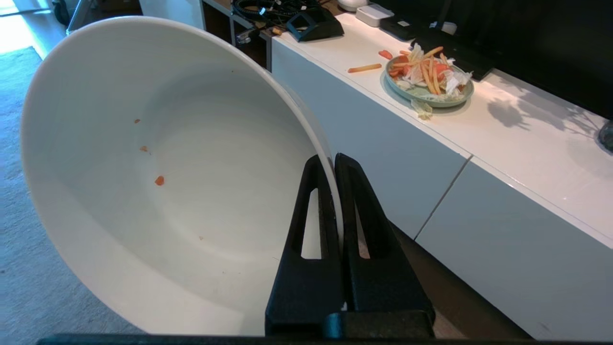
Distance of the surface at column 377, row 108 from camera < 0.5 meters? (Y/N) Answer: N
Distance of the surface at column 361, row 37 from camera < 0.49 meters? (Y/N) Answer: N
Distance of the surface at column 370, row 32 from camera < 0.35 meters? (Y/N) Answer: N
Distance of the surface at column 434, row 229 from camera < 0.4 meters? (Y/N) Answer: N
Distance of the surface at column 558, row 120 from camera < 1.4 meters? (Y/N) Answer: Y
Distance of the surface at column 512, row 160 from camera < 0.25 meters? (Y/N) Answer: N
